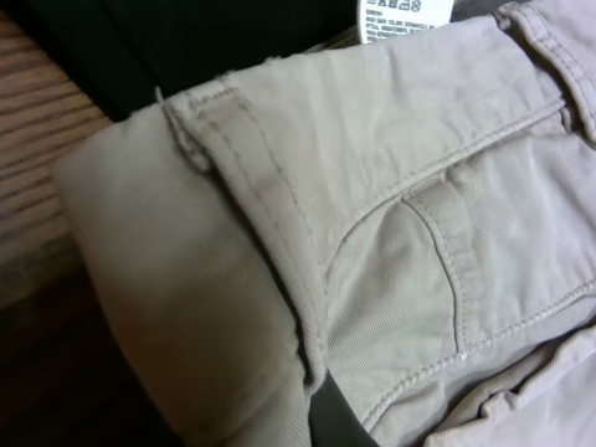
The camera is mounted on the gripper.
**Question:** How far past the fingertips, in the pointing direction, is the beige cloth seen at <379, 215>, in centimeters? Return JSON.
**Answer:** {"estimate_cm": 3.9}

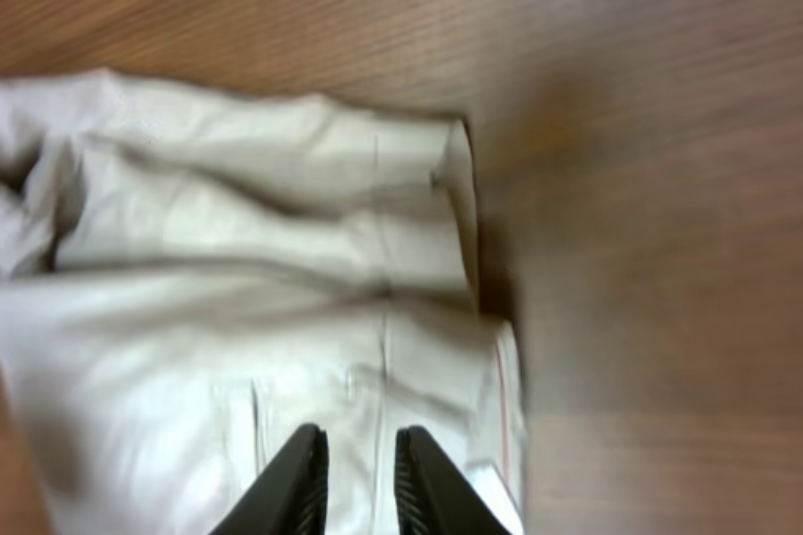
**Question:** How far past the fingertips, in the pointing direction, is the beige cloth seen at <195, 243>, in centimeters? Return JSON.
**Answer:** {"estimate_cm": 13.7}

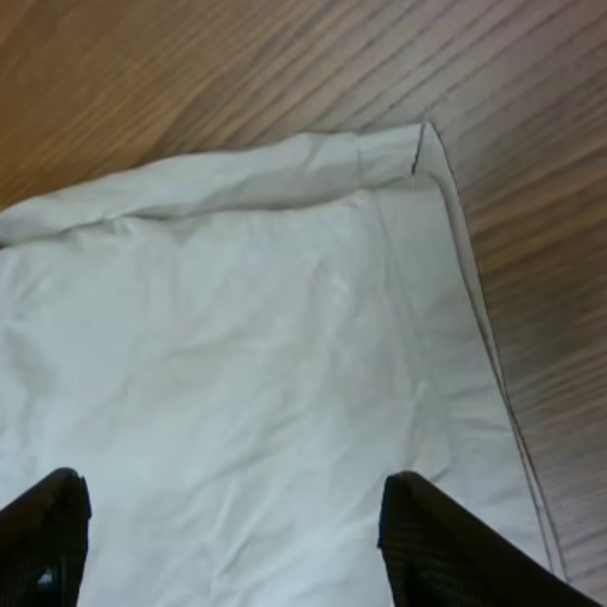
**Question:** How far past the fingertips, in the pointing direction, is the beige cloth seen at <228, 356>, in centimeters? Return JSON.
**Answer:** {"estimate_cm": 20.4}

